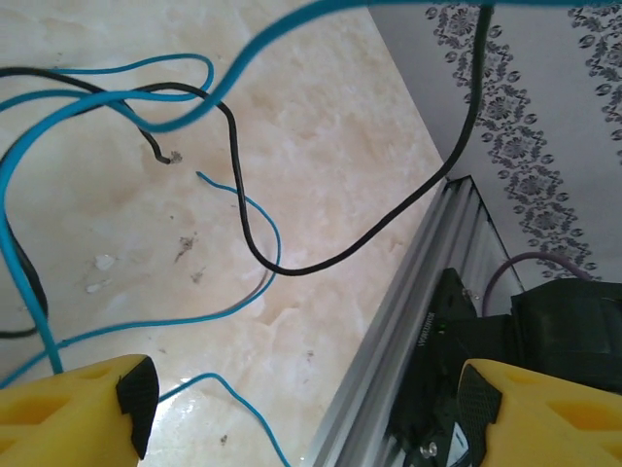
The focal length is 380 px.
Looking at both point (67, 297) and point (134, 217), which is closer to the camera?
point (67, 297)

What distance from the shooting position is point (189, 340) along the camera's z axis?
0.575ft

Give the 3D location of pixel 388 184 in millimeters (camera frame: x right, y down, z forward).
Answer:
(80, -50, 364)

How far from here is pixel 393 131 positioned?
0.404 metres

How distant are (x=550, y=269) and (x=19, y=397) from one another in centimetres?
66.5

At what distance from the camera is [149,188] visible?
0.180 m

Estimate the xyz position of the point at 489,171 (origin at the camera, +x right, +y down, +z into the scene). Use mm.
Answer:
(265, -93, 546)

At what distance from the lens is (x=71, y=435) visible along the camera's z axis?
6.3cm

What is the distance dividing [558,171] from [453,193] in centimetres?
13.7

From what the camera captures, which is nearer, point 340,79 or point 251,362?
point 251,362

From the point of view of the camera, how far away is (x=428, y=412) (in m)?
0.295

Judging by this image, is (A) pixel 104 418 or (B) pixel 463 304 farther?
(B) pixel 463 304

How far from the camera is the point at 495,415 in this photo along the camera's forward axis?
78 millimetres

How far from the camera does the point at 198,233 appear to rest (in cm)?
19.4

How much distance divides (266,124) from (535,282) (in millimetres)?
541

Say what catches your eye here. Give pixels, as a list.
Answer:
- blue cable (243, 55)

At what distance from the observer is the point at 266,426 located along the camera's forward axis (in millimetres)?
192

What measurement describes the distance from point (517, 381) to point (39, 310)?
14.9cm
